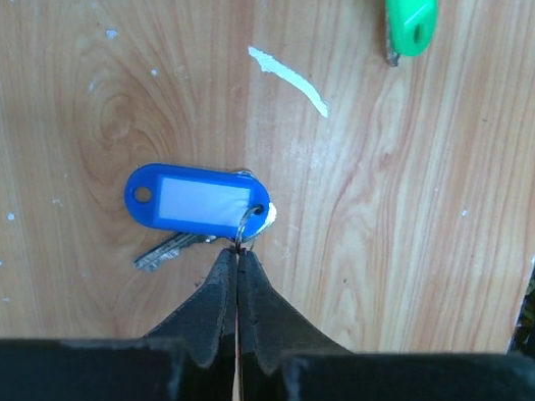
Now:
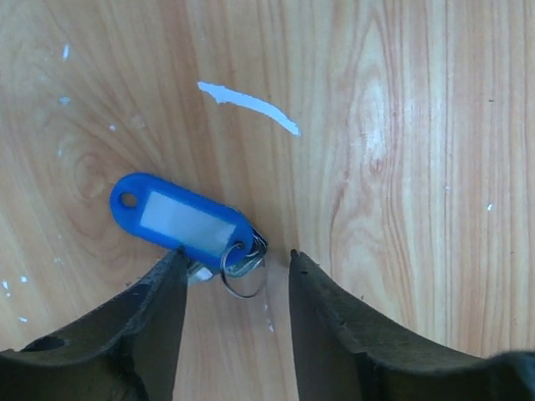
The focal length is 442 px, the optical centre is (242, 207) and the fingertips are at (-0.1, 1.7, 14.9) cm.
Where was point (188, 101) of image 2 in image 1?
[235, 63]
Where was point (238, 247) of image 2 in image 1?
[255, 211]
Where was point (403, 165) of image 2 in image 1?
[405, 162]
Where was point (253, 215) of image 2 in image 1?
[269, 185]
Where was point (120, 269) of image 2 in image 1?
[122, 221]
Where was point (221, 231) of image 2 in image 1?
[238, 201]
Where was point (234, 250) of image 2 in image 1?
[251, 214]
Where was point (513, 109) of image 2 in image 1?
[498, 131]
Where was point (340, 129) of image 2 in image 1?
[363, 118]
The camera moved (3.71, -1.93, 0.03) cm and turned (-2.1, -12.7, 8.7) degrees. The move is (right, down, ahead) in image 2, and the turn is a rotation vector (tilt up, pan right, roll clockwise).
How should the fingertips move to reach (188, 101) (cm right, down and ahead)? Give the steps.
In image 1: (235, 63)
Lens distortion: small
With the camera's turn undone = (235, 63) rotated by (2.1, 12.7, -8.7) degrees = (311, 38)
Disparity in x = 311 - 188 = 123 px
Pixels from centre = 311 - 242 = 69 px
Depth = (focal length * move right - pixels from centre * move ahead) / disparity = (442 * 3.71 - 69 * 0.03) / 123 = (1639.82 - 2.07) / 123 = 1637.75 / 123 = 13.3 cm
Right of the camera = (x - centre x) * depth / focal length = (188 - 242) * 13.3 / 442 = -1.6 cm
Down from the camera = (y - centre y) * depth / focal length = (101 - 207) * 13.3 / 442 = -3.2 cm
From the fingertips = (right, down, depth) - fingertips = (-1.6, -3.2, 13.3) - (-0.1, 1.7, 14.9) = (-1.5, -4.9, -1.6) cm
Between the fingers? no
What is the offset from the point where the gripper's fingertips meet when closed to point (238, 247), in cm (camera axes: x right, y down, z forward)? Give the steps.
In image 1: (255, 211)
Lens distortion: small
With the camera's turn undone = (255, 211) rotated by (2.1, 12.7, -8.7) degrees = (354, 185)
Disparity in x = 354 - 238 = 116 px
Pixels from centre = 354 - 242 = 112 px
Depth = (focal length * move right - pixels from centre * move ahead) / disparity = (442 * 3.71 - 112 * 0.03) / 116 = (1639.82 - 3.36) / 116 = 1636.46 / 116 = 14.1 cm
Right of the camera = (x - centre x) * depth / focal length = (238 - 242) * 14.1 / 442 = -0.1 cm
Down from the camera = (y - centre y) * depth / focal length = (247 - 207) * 14.1 / 442 = 1.3 cm
From the fingertips = (right, down, depth) - fingertips = (-0.1, 1.3, 14.1) - (-0.1, 1.7, 14.9) = (0.0, -0.4, -0.8) cm
Between the fingers? yes
